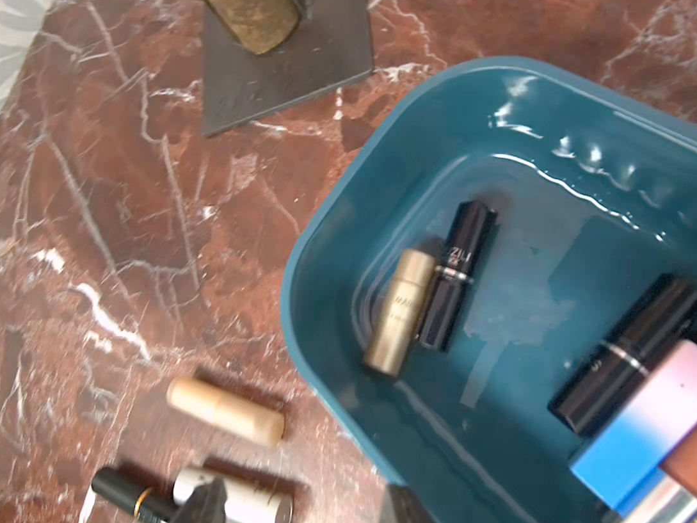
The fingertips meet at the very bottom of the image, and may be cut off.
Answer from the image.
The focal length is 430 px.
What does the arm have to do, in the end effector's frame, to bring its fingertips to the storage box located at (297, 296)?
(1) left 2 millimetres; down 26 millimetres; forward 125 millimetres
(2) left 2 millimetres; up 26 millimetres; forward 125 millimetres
1
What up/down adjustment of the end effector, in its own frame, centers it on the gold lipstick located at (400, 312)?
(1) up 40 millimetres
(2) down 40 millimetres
2
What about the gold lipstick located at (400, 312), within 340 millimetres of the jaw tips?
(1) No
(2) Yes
2
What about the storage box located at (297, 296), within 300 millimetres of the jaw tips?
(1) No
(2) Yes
2
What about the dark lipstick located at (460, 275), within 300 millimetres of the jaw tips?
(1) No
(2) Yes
2
